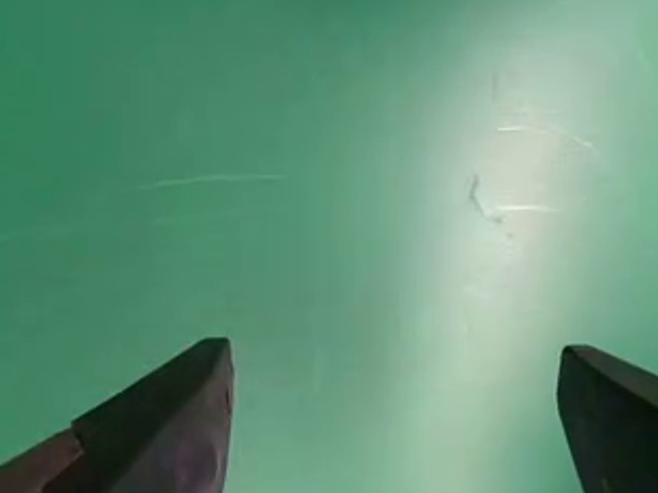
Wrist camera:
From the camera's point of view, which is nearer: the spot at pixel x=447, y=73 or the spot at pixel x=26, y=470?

The spot at pixel x=26, y=470.

